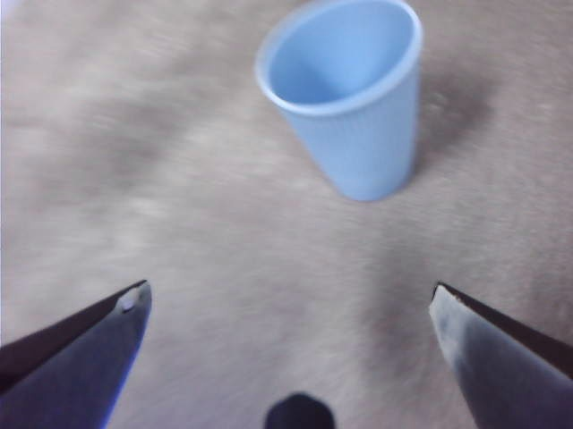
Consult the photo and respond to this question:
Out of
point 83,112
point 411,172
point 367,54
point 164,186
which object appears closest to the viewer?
point 367,54

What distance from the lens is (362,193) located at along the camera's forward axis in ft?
0.882

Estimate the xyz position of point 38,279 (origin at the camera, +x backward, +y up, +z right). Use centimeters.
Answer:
(-34.2, -5.6, -21.5)

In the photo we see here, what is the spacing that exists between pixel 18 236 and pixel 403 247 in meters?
0.349

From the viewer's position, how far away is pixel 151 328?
0.282 metres

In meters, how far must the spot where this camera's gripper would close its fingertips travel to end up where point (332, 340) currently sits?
0.119

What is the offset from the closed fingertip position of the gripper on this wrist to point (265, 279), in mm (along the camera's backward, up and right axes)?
(-141, -19, -19)

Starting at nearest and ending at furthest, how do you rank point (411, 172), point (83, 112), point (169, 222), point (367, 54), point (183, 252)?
point (367, 54) → point (411, 172) → point (183, 252) → point (169, 222) → point (83, 112)

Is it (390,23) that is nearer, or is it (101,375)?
(101,375)

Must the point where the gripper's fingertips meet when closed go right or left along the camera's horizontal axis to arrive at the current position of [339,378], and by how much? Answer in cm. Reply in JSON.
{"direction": "right", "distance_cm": 2.6}

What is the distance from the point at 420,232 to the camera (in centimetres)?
25.6

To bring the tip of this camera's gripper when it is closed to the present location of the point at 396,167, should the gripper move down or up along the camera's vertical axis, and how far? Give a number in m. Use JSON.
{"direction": "up", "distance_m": 0.054}

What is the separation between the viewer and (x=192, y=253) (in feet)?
1.002

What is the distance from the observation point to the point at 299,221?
29.0cm

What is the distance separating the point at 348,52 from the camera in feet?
0.796

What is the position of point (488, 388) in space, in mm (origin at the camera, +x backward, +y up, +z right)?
(-102, -44, 49)

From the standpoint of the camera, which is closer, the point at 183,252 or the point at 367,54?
the point at 367,54

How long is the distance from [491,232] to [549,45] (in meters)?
0.162

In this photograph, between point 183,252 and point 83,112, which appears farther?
point 83,112

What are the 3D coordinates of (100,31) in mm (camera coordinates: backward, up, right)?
(-546, 245, -260)

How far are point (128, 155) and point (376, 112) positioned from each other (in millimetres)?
280

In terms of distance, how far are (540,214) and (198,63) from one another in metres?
0.350

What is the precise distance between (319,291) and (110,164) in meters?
0.254

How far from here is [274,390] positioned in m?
0.235

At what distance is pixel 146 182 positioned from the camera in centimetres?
36.1

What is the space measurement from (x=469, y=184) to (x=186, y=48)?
343 millimetres

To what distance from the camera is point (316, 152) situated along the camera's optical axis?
8.97 inches
